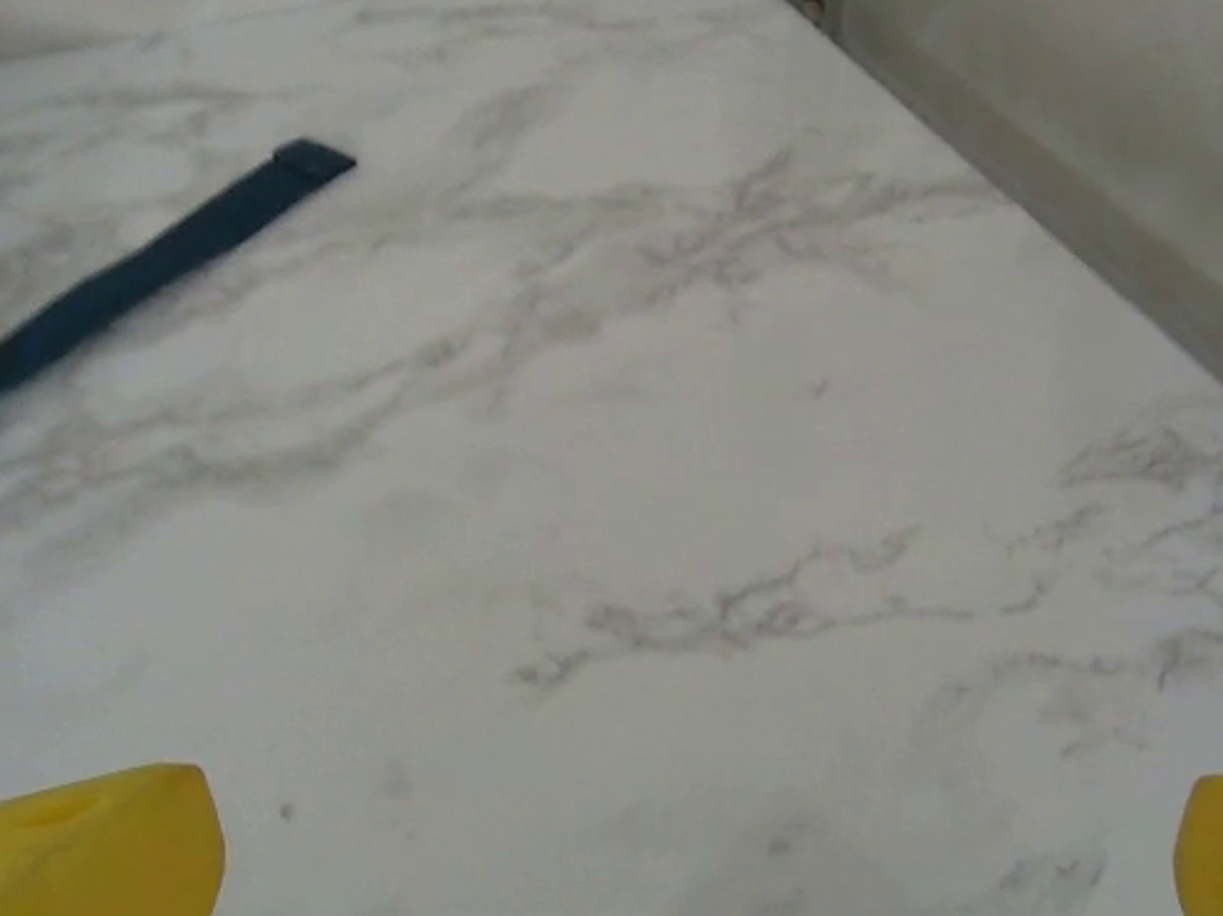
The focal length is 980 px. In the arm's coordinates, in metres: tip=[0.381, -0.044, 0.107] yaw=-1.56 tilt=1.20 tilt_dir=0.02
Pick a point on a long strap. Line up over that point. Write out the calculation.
Long strap: at (305, 167)
Where the gripper would land: below the picture
Offset right in the picture: about -0.135 m
Offset up in the picture: about 0.256 m
Picture right, in the arm's axes = (cos(yaw), sin(yaw)) = (cos(-1.56), sin(-1.56)) = (0.011, -1.000)
Picture up, in the arm's axes = (-sin(yaw), cos(yaw)) = (1.000, 0.011)
Move = offset right * picture right + offset up * picture up = -0.135 * (0.011, -1.000) + 0.256 * (1.000, 0.011) = (0.255, 0.138) m
New position = tip + move = (0.381, -0.044) + (0.255, 0.138) = (0.636, 0.094) m
Length of the move = sqrt(0.255^2 + 0.138^2) = 0.290 m
Lined up before moving (within 0.02 m)? 0.290 >= 0.02, so no
